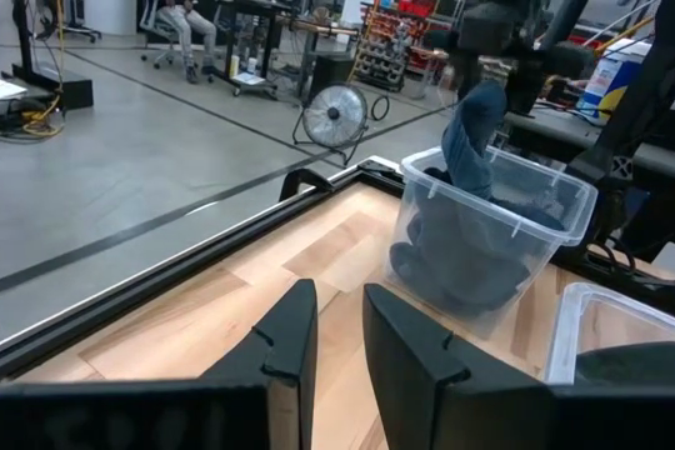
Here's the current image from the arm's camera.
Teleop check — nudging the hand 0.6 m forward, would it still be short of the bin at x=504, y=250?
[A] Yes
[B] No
[B]
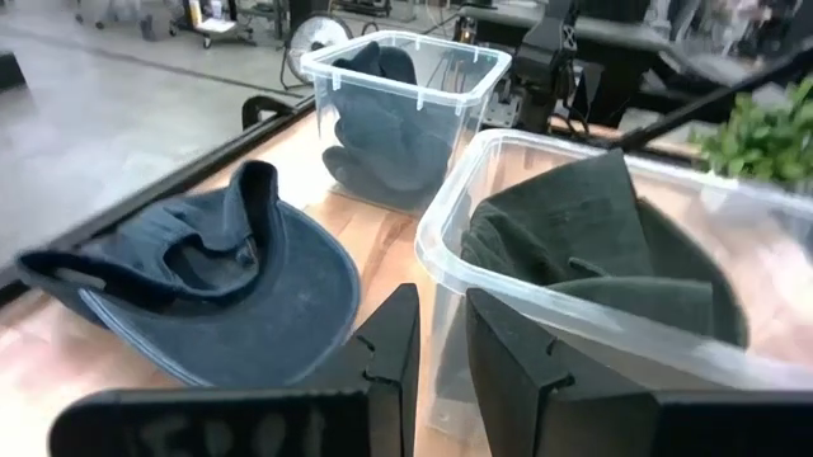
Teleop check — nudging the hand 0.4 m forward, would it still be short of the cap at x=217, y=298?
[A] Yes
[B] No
[B]
